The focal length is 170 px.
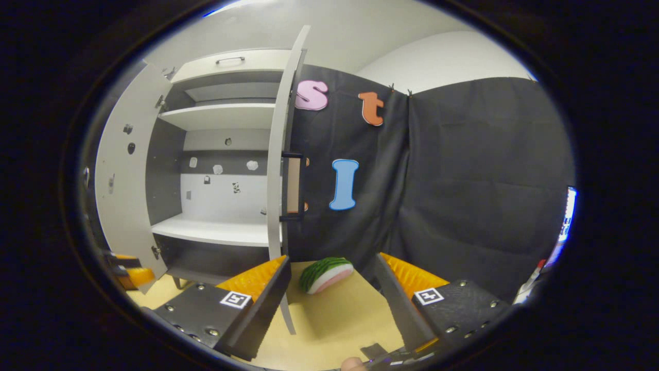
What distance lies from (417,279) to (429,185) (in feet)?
2.78

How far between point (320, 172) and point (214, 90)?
0.70 m

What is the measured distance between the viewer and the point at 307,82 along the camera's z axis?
2.407 ft

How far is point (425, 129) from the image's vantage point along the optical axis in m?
0.79

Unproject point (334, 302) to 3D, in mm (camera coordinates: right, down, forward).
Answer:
(19, 589, 589)

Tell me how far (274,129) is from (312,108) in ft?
2.31

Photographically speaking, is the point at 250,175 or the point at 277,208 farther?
the point at 250,175

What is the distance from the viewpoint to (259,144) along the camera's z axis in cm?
64.4

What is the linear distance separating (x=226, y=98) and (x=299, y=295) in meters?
1.11

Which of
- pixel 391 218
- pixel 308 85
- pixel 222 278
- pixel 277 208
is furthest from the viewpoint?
pixel 391 218

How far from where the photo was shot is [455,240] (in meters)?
0.61

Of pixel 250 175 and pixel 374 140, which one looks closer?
pixel 250 175

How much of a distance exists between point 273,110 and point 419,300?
1.769 feet

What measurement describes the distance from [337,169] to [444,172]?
0.57m

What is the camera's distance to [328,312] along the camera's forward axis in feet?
1.70

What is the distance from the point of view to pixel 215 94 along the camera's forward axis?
485 mm

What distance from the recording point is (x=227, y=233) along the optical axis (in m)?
0.47

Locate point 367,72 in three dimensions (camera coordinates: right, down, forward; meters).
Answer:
(0.473, -1.662, 1.538)

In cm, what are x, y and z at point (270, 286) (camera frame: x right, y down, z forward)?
(-4.1, 7.6, 9.0)

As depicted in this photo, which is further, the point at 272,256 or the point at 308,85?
the point at 308,85

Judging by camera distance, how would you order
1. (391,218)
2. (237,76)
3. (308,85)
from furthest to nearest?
1. (391,218)
2. (308,85)
3. (237,76)

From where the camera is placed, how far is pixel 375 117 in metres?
0.84

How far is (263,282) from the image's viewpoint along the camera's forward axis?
9.3cm
